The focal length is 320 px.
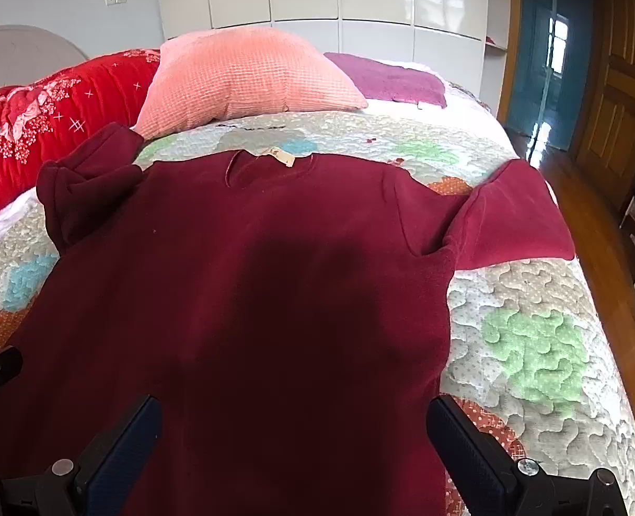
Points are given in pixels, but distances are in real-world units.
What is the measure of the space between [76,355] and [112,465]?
15.8 centimetres

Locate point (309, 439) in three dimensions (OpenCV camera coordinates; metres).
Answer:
(-0.002, 0.084, 0.134)

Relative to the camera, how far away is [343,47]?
166.2 centimetres

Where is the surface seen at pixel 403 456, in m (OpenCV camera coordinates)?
(0.042, 0.089, 0.125)

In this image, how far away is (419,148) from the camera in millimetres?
424

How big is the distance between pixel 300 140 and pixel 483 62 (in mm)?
1835

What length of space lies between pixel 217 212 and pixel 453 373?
0.237m

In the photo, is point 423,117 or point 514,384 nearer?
point 514,384

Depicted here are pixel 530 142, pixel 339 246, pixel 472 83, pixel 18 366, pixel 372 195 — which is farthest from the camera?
pixel 530 142

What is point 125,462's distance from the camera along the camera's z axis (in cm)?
6.5

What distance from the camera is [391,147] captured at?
0.424 m

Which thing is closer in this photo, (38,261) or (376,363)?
(376,363)

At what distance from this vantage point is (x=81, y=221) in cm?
26.3

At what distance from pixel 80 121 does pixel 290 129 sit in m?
0.437

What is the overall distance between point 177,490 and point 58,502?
0.303ft

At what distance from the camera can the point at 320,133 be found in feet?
1.537

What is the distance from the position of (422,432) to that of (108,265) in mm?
265

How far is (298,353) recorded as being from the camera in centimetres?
17.1

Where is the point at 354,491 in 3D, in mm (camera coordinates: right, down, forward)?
(19, 101, 114)

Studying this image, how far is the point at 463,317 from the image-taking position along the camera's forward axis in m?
0.206

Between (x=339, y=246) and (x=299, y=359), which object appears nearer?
(x=299, y=359)

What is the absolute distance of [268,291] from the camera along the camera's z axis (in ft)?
0.676

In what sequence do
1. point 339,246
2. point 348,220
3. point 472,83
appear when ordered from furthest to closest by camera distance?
point 472,83 > point 348,220 > point 339,246
